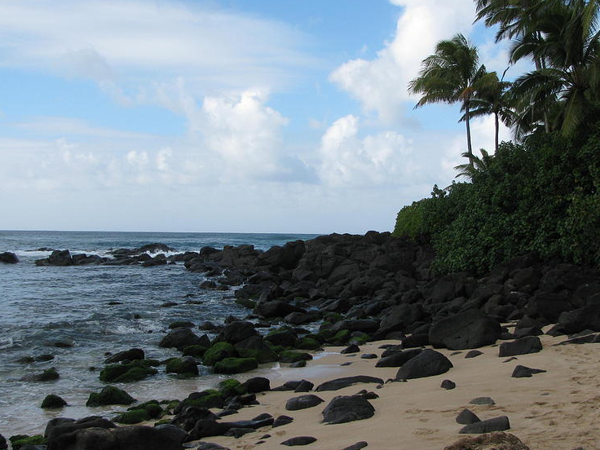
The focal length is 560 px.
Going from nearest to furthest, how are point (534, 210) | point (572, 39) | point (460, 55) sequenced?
point (534, 210) < point (572, 39) < point (460, 55)

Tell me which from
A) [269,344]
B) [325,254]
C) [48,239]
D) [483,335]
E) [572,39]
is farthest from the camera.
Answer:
[48,239]

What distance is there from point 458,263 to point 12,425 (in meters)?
13.0

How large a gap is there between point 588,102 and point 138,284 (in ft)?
63.5

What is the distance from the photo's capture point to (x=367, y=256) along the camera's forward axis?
2428 cm

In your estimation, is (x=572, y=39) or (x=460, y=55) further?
(x=460, y=55)

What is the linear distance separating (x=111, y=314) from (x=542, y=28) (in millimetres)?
19533

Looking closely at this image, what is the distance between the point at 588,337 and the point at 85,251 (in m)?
51.8

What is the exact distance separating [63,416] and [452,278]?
35.6ft

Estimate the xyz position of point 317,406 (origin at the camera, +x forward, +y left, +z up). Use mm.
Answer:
(6600, -210, -2159)

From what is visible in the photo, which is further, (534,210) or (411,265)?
(411,265)

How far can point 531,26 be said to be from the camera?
22.9 meters

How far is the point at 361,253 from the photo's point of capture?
976 inches

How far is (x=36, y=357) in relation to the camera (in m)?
10.5

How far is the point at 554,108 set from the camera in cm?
2514

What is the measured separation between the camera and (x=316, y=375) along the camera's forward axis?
8.81 m

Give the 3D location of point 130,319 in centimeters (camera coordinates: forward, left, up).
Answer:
(1489, 447, -249)

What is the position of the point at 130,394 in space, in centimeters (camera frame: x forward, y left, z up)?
(824, 247, -248)

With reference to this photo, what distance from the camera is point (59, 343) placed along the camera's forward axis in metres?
11.7

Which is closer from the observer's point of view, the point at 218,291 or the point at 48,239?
the point at 218,291

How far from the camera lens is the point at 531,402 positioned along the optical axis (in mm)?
5052

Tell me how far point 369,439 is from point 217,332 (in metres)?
9.05

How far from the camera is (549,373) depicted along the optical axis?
6165mm
